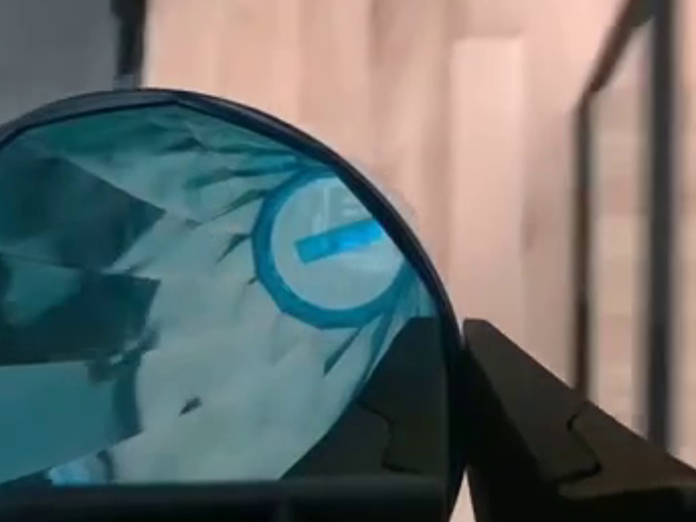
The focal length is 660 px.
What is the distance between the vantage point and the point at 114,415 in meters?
0.141

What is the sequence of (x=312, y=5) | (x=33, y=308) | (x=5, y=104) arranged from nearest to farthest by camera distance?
(x=33, y=308)
(x=312, y=5)
(x=5, y=104)

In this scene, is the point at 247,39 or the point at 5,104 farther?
the point at 5,104

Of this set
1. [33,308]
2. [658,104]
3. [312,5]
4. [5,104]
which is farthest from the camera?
[5,104]

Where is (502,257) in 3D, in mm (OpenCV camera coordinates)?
(90, -2, 373)

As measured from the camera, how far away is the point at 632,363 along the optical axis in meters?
0.308

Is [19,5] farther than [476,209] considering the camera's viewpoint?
Yes

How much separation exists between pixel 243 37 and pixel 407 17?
10.4 cm

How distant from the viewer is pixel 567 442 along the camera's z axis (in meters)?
0.066

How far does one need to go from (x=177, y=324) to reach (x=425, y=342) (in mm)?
70

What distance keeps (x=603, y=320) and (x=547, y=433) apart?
26.8cm

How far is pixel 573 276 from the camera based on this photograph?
0.363 meters

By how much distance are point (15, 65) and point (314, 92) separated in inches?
45.83

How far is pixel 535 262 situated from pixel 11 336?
29.0cm

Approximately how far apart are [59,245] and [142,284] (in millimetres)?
18

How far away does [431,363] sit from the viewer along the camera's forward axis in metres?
0.087

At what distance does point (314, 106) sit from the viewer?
40.2cm

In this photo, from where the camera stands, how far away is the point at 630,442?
65 mm

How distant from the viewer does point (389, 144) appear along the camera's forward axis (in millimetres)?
390

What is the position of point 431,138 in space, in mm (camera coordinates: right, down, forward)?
(51, -73, 385)

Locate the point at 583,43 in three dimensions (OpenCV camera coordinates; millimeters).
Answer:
(139, -128, 369)

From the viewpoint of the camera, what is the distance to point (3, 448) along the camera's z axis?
0.133 m

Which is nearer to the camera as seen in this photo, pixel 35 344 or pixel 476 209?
pixel 35 344
